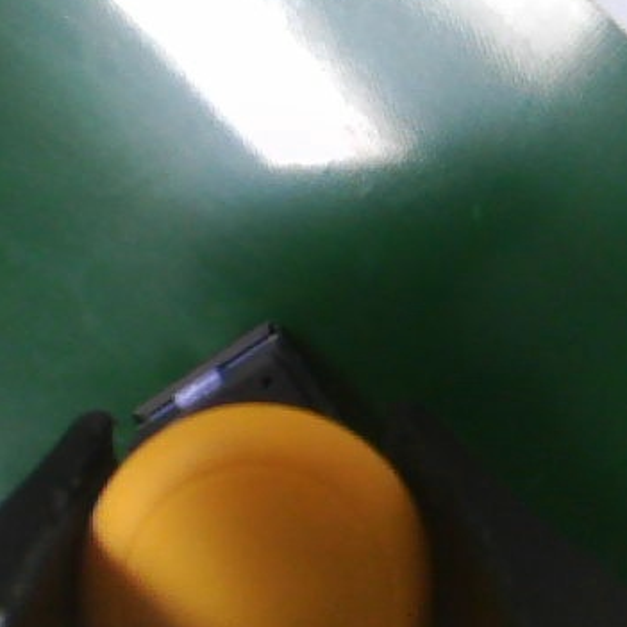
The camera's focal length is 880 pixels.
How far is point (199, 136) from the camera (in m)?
0.17
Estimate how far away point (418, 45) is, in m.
0.16
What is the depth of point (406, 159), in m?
0.16
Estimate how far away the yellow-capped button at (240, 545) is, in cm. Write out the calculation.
True span ≈ 3.4 cm
Edge pixels: (88, 545), (426, 545)
Span in pixels = 426 − 88 = 338 px
Depth = focal length × true span / span in pixels = 880 × 3.4 / 338 = 8.9 cm
